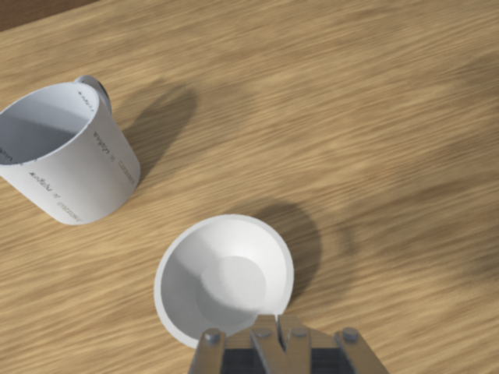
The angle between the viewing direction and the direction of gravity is 39°.
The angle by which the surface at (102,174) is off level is 89°.
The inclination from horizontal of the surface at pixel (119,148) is 89°.
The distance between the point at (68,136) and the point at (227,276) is 20.1 cm.
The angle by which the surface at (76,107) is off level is 90°.
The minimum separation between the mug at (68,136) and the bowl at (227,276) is 8.3 cm.
